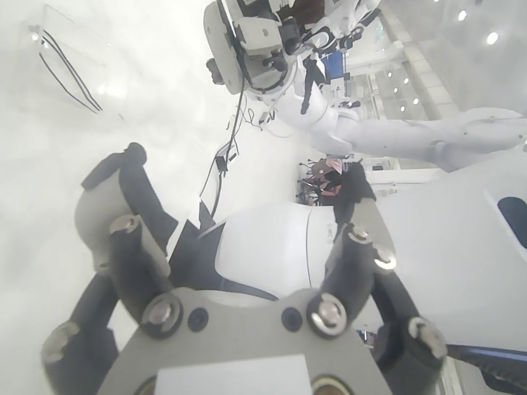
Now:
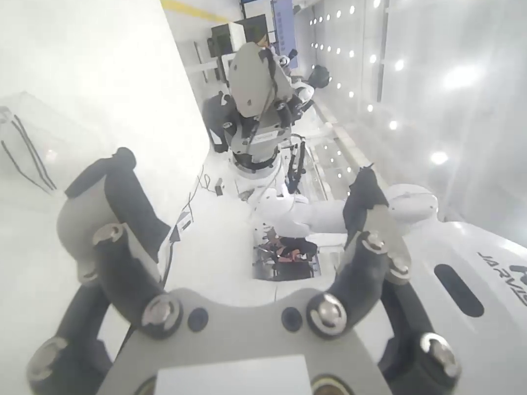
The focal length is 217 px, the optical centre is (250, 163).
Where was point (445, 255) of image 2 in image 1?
[519, 188]
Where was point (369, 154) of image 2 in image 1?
[448, 80]
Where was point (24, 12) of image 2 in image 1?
out of view
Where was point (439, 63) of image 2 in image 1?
out of view
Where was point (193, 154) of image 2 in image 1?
hidden
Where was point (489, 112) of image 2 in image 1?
out of view
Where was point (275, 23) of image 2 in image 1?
out of view
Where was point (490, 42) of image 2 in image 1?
out of view
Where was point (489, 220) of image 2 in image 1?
out of view
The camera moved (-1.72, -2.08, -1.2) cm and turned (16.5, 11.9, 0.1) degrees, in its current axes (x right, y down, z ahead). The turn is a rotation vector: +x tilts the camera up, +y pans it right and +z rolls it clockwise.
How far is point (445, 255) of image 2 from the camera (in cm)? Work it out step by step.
In image 1: (519, 188)
Lens distortion: small
Without the rotation = (519, 188) rotated by (-16.5, -11.9, -0.1) degrees = (440, 243)
Shift in y = 243 − 255 = -12 px
Pixels from centre = 243 − 163 = 80 px
Depth = (focal length × move down − pixels from centre × move ahead) / shift = (217 × (-2.08) − 80 × (-1.2)) / (-12) = (-451.36 − (-96)) / (-12) = -355.36 / (-12) = 29.6 cm
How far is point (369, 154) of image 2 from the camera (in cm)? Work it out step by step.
In image 1: (448, 80)
Lens distortion: small
Without the rotation = (448, 80) rotated by (-16.5, -11.9, -0.1) degrees = (369, 153)
Shift in y = 153 − 154 = -1 px, too small to triangulate
Estimated depth ≈ 615.8 cm
